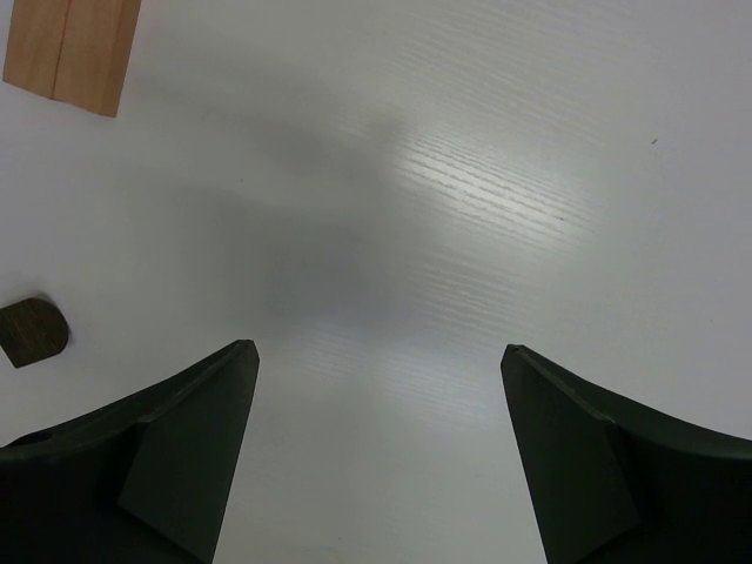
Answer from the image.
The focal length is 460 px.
Along the approach direction, how far is the light tan rectangular wooden block at (100, 28) past the fingertips?
Options: 16.0 cm | 5.0 cm | 8.9 cm | 28.8 cm
16.0 cm
Which side would I find the light tan rectangular wooden block at (100, 28) on relative to my fingers, left or right?
Options: left | right
left
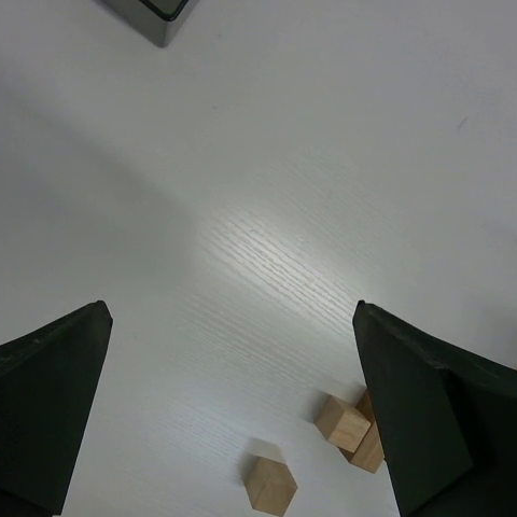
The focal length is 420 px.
Along the approach direction, how far is the translucent grey bin at (156, 18) past the fingertips?
Options: 17.7 cm | 5.2 cm | 9.6 cm
17.7 cm
Which side would I find the light tan block at (271, 487) on relative to my fingers, left or right?
Options: right | left
right
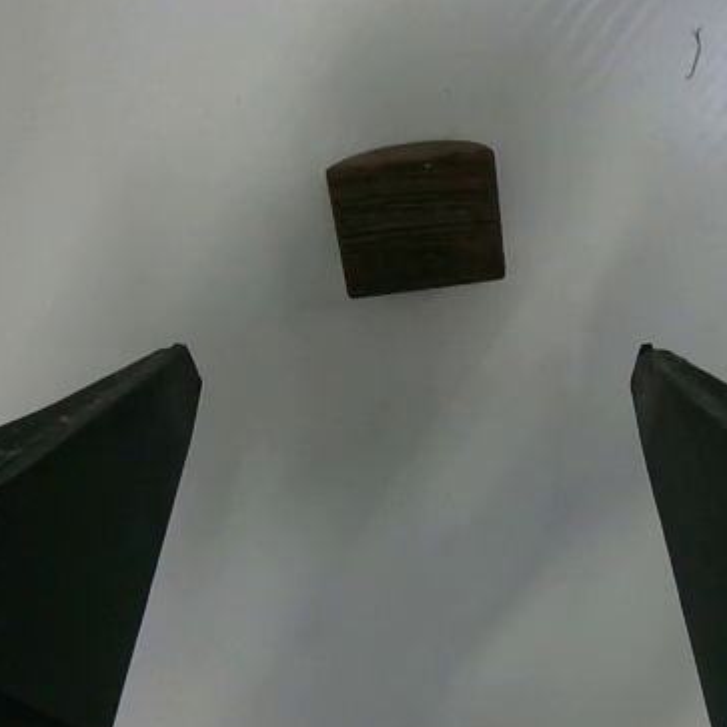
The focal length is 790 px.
Along the approach direction, how far is the small dark block at (413, 207) past the fingertips?
Options: 6.5 cm | 3.6 cm
3.6 cm
